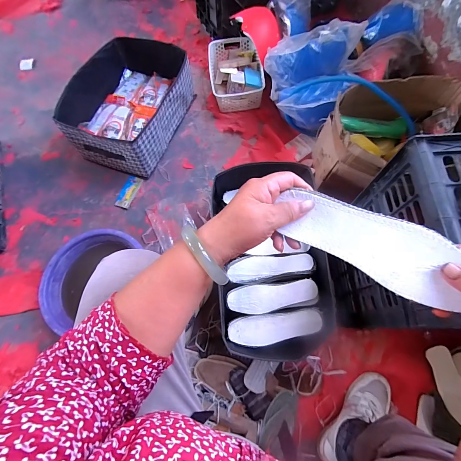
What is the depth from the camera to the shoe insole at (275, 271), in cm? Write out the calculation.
Edge pixels: (227, 273), (313, 261)
True size parallel to the image plane ≈ 23.1 cm
Apparent size = √((313 − 227)² + (273 − 261)²) = 87 px
Focal length ≈ 270 px
Depth = focal length × true size / apparent size = 270 × 23.1 / 87 = 71.7 cm
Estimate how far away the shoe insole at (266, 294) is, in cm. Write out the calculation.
Edge pixels: (226, 303), (318, 293)
True size parallel to the image plane ≈ 23.3 cm
Apparent size = √((318 − 226)² + (303 − 293)²) = 93 px
Depth = focal length × true size / apparent size = 270 × 23.3 / 93 = 67.6 cm
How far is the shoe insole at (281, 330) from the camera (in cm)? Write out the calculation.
Edge pixels: (228, 335), (322, 322)
True size parallel to the image plane ≈ 22.8 cm
Apparent size = √((322 − 228)² + (335 − 322)²) = 95 px
Depth = focal length × true size / apparent size = 270 × 22.8 / 95 = 64.8 cm
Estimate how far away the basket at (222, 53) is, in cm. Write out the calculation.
Edge pixels: (236, 37), (236, 112)
True size parallel to the image plane ≈ 29.5 cm
Apparent size = 112 − 37 = 75 px
Depth = focal length × true size / apparent size = 270 × 29.5 / 75 = 106.2 cm
